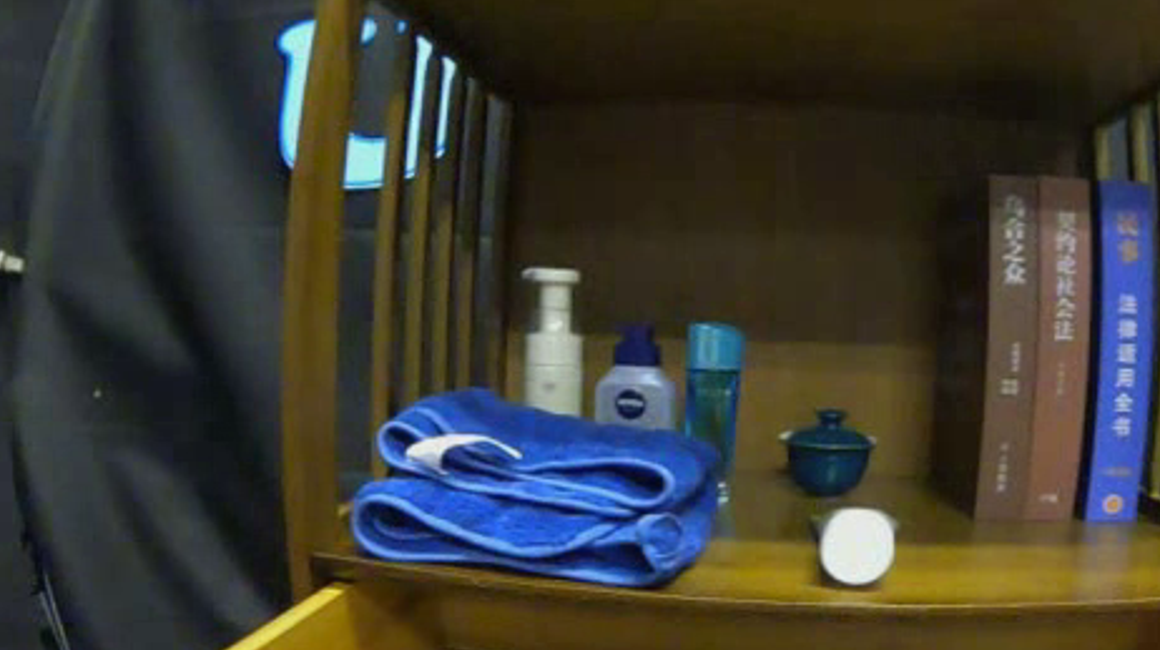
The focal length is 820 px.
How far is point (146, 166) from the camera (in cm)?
102.1
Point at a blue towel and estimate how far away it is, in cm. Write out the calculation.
Position in the image: (538, 458)
Edge pixels: (387, 421), (703, 491)
Span in the image = sqrt((703 - 387)**2 + (491 - 421)**2) = 324 px
Physical span ~ 17.2 cm
Distance = focal length * physical span / span in the image = 820 * 17.2 / 324 = 43.5 cm
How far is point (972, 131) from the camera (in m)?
0.668
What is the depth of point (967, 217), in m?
0.583
